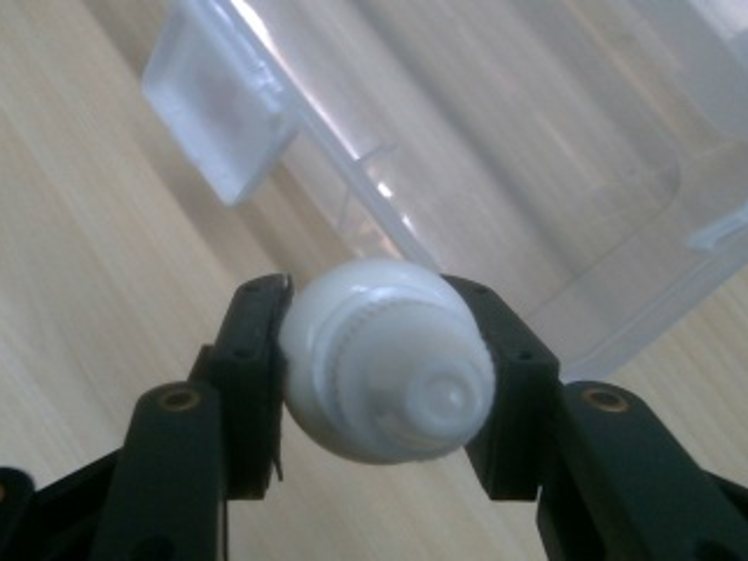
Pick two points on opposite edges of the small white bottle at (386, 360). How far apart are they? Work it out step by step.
Actual size ≈ 3.2 cm
Endpoints: (375, 261), (398, 461)
Size in pixels = sqrt((398 - 375)^2 + (461 - 261)^2) = 201 px
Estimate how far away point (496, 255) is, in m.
0.263
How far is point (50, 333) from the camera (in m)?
0.253
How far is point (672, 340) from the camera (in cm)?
26.0
